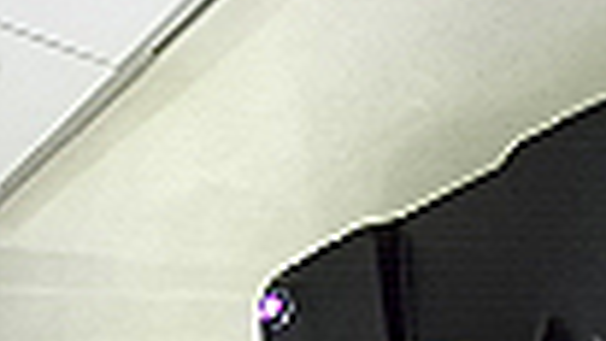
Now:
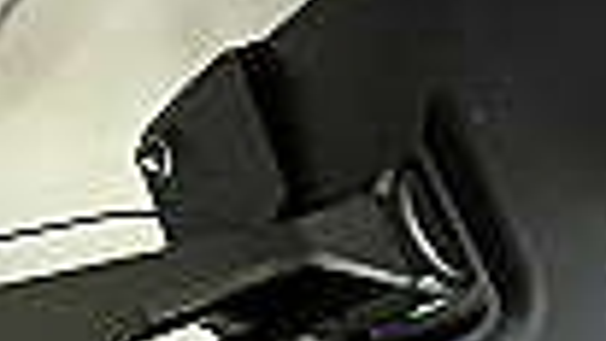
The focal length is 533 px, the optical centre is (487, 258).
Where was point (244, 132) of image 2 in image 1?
[362, 304]
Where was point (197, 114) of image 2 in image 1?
[321, 279]
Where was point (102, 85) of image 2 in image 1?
[246, 222]
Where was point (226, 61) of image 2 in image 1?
[360, 238]
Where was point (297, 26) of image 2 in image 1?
[430, 215]
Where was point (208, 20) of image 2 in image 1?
[350, 185]
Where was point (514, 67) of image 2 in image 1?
out of view
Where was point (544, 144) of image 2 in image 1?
out of view
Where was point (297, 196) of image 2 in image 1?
out of view
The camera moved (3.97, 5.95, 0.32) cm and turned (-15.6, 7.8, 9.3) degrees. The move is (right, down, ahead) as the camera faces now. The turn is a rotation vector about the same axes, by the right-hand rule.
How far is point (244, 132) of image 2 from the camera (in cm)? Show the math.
In image 1: (362, 304)
Lens distortion: small
Corrected for the turn = (362, 304) rotated by (15.6, -7.8, -9.3) degrees = (278, 184)
Parallax in y = 184 - 132 = 52 px
Pixels from centre = 184 - 258 = -74 px
Depth = (focal length * move down - pixels from centre * move ahead) / parallax = (533 * 5.95 - (-74) * 0.32) / 52 = (3171.35 - (-23.68)) / 52 = 3195.03 / 52 = 61.4 cm
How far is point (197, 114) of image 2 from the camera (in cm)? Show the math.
In image 1: (321, 279)
Lens distortion: small
Corrected for the turn = (321, 279) rotated by (15.6, -7.8, -9.3) degrees = (227, 164)
Parallax in y = 164 - 114 = 50 px
Pixels from centre = 164 - 258 = -94 px
Depth = (focal length * move down - pixels from centre * move ahead) / parallax = (533 * 5.95 - (-94) * 0.32) / 50 = (3171.35 - (-30.08)) / 50 = 3201.43 / 50 = 64.0 cm
